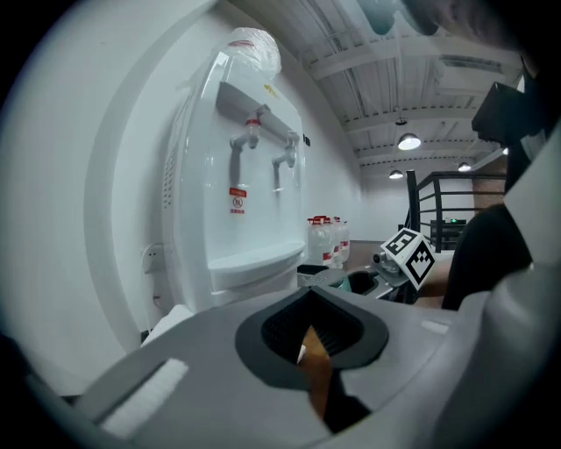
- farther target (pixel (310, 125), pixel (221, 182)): pixel (310, 125)
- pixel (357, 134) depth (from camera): 2.9 meters
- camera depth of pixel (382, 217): 4.0 meters
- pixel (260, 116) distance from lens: 0.2 meters
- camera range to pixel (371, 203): 4.3 meters
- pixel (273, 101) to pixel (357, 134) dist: 3.9 meters
